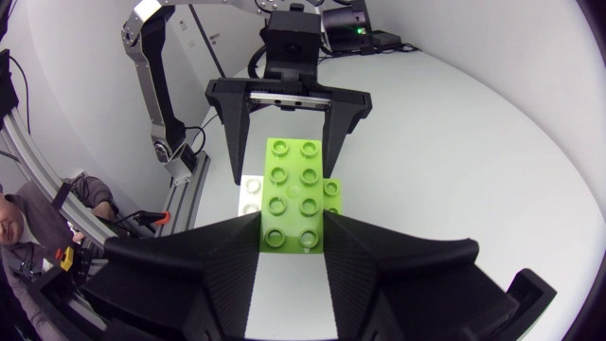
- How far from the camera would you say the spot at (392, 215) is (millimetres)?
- 296 mm.
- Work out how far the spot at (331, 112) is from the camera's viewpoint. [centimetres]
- 17.7 cm.
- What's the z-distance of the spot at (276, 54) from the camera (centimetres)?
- 17.4 cm.
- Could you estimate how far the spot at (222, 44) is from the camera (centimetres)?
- 239.3 cm.
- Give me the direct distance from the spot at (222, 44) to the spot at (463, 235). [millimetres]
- 2937 mm.
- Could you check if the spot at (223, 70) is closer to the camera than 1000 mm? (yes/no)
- No.
